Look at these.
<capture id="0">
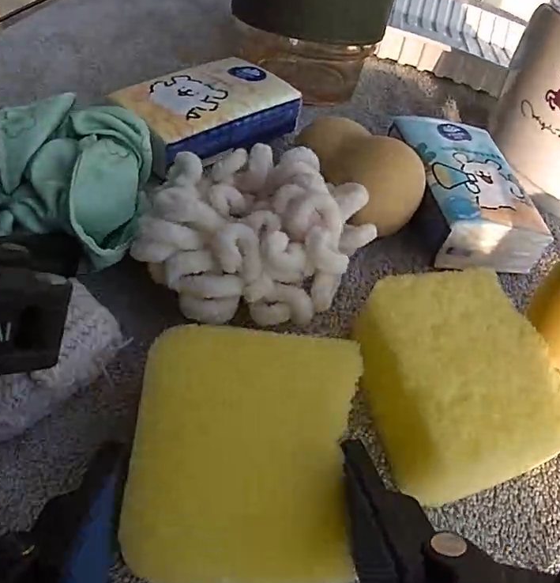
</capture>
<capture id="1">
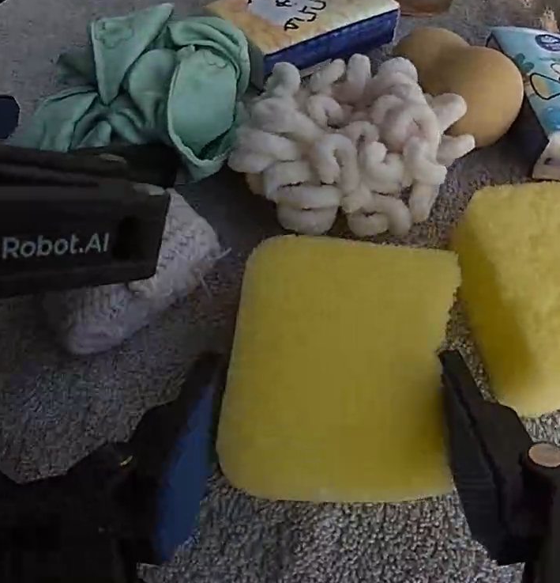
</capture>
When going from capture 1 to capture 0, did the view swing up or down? up
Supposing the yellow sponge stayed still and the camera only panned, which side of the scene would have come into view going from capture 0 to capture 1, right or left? left
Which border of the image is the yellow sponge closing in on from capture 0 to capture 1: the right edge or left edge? right edge
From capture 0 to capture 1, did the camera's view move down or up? down
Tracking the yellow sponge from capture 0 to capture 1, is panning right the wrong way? no
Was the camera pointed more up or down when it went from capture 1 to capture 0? up
